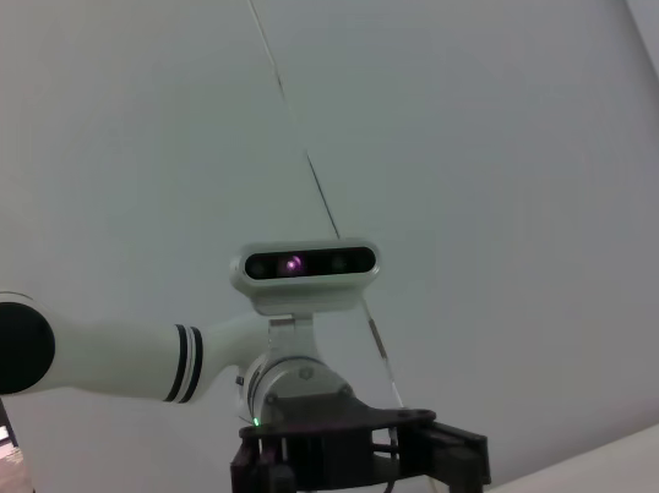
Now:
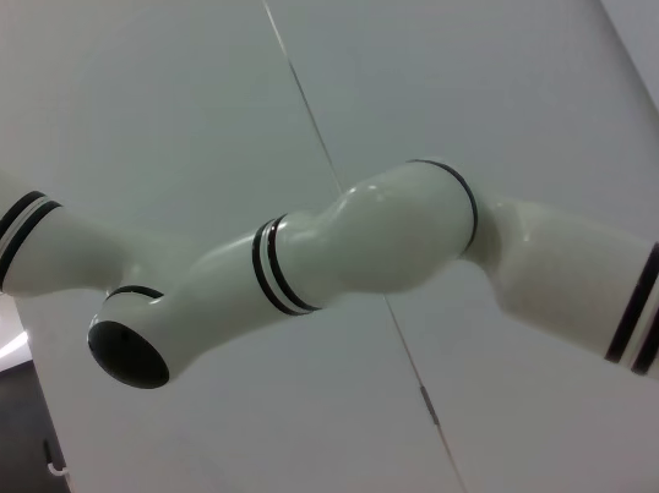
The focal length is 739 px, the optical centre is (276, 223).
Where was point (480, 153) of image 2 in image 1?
[442, 73]
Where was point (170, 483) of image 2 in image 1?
[113, 415]
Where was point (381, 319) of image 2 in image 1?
hidden
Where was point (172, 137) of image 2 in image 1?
[109, 53]
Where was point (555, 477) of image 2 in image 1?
[502, 408]
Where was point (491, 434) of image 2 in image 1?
[440, 366]
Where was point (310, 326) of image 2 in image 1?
hidden
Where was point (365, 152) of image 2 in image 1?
[319, 71]
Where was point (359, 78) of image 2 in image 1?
out of view
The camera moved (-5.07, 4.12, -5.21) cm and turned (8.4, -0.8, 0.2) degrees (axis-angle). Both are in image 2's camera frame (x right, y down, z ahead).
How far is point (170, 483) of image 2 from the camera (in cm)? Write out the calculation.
In image 1: (113, 415)
Lens distortion: small
Without the rotation = (113, 415) rotated by (-8.4, 0.8, -0.2) degrees = (117, 536)
Disparity in x = 117 - 170 = -53 px
Pixels from centre = 117 - 276 = -159 px
Depth = (focal length * move right - pixels from centre * move ahead) / disparity = (739 * (-5.07) - (-159) * (-5.21)) / (-53) = (-3746.73 - 828.39) / (-53) = -4575.12 / (-53) = 86.3 cm
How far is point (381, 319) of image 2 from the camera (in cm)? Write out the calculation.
In image 1: hidden, so can't triangulate
Depth by eye ~ 91.6 cm
